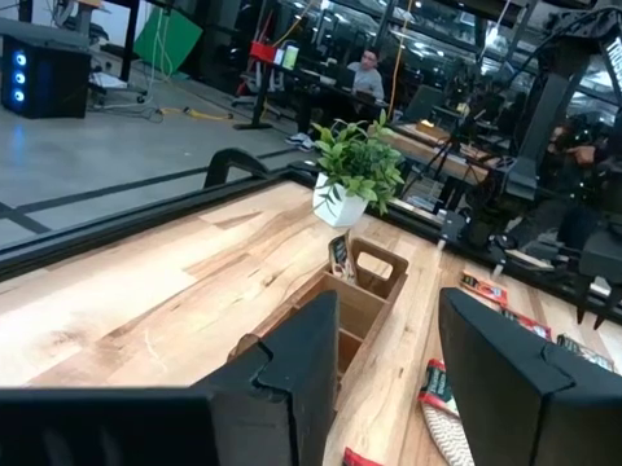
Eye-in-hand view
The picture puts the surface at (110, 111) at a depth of 3.78 metres.
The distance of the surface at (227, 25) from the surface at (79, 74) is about 1.38 metres.
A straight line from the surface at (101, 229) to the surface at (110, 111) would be 3.81 metres long.
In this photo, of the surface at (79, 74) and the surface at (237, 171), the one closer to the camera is the surface at (237, 171).
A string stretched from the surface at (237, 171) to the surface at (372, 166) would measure 0.24 metres.
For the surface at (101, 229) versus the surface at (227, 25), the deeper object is the surface at (227, 25).
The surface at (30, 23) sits 3.11 metres from the camera.
